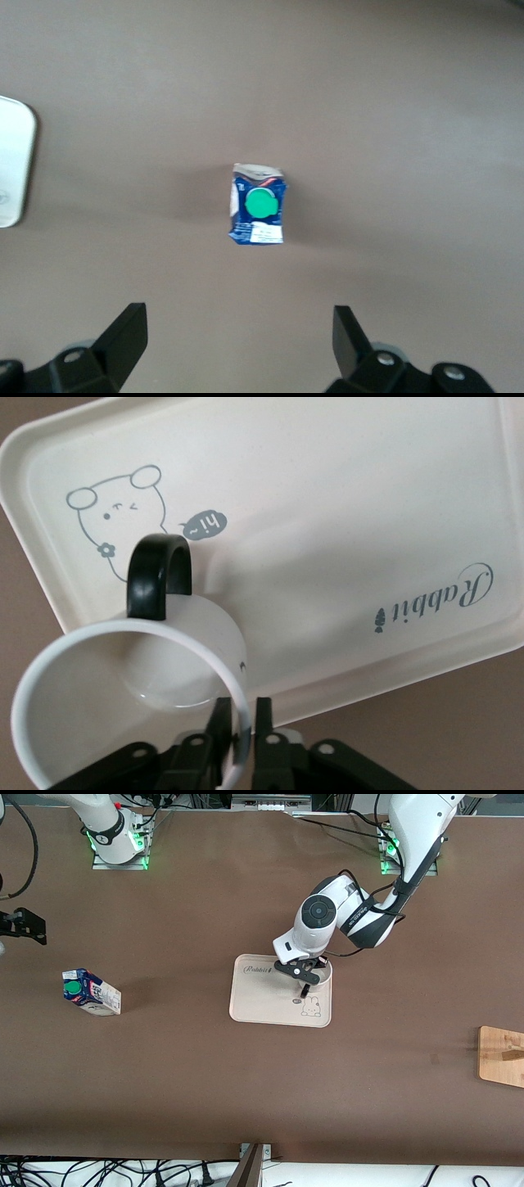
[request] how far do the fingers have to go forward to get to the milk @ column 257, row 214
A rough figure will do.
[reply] The remaining forward travel before the fingers are even with the milk @ column 257, row 214 is 19 cm.
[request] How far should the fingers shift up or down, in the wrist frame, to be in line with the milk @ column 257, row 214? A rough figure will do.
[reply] Looking through the wrist camera, the vertical separation between the gripper's forward line and the milk @ column 257, row 214 is 2 cm up.
